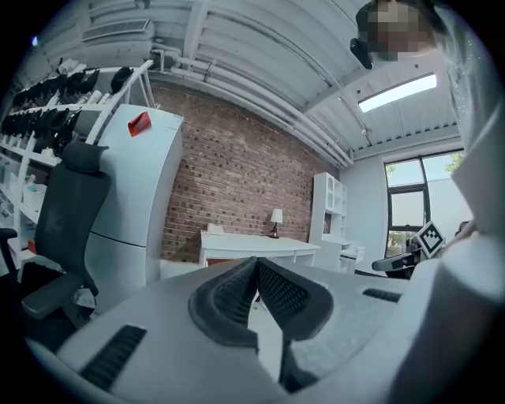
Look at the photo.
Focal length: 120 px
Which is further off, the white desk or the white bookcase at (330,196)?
white bookcase
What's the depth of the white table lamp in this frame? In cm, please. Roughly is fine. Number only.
148
